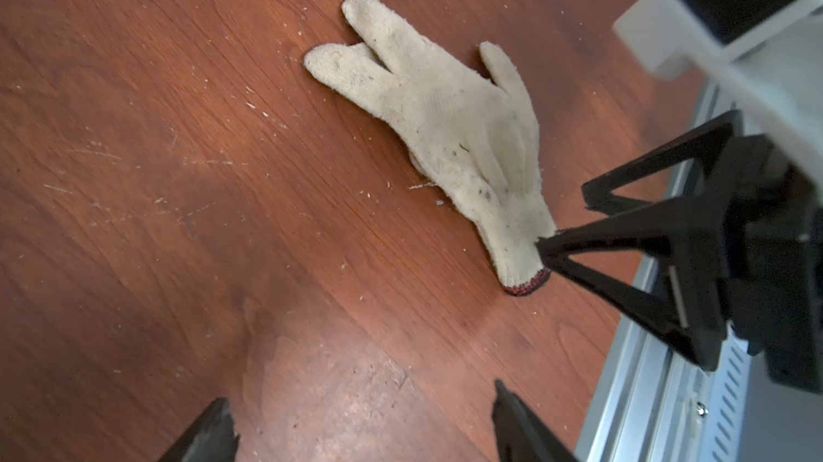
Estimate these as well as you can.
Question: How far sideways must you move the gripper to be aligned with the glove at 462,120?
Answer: 6.1 cm to the right, more or less.

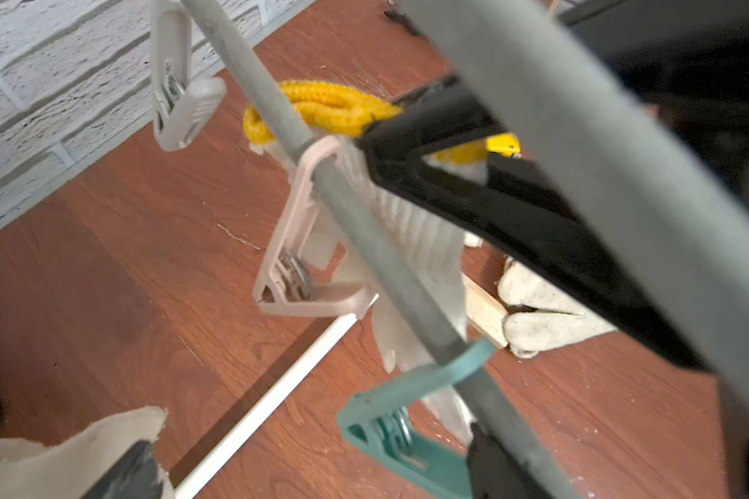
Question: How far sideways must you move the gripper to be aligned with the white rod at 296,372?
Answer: 1.8 cm to the left, more or less.

